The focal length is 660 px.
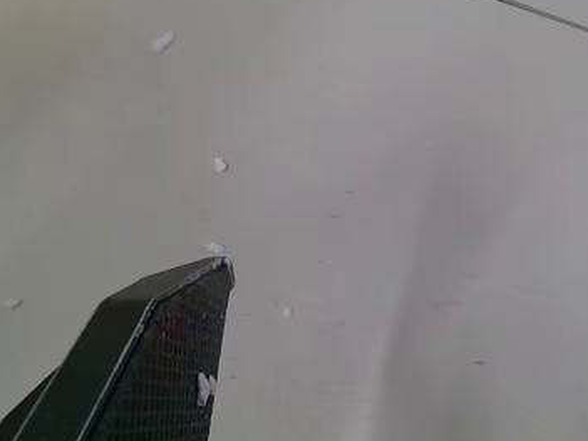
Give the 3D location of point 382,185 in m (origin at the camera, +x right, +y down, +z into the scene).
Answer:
(0.022, -0.009, 0.165)

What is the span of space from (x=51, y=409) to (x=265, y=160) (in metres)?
0.112

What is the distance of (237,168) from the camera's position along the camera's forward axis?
0.554 feet

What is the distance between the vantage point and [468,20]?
19.3 centimetres

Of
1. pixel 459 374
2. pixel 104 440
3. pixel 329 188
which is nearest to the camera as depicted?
pixel 104 440

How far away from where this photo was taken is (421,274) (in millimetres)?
152

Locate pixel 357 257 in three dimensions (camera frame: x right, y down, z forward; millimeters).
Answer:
(15, 9, 154)

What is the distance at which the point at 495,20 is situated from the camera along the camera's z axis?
19.3 centimetres

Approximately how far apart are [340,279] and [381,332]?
0.052 feet

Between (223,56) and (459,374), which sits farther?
(223,56)

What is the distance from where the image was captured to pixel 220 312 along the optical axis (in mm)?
96

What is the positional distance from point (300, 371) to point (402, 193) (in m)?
0.052

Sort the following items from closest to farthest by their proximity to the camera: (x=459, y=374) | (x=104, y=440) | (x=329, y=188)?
(x=104, y=440)
(x=459, y=374)
(x=329, y=188)

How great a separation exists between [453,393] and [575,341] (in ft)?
0.100

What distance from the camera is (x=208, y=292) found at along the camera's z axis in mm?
91

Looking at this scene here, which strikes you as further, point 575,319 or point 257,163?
point 257,163

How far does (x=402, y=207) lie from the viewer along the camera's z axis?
161 millimetres

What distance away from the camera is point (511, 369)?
0.454 ft

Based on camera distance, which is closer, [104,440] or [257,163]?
[104,440]

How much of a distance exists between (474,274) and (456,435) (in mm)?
38

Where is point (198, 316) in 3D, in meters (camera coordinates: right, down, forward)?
(-0.012, 0.013, 0.088)

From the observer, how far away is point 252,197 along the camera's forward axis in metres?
0.164
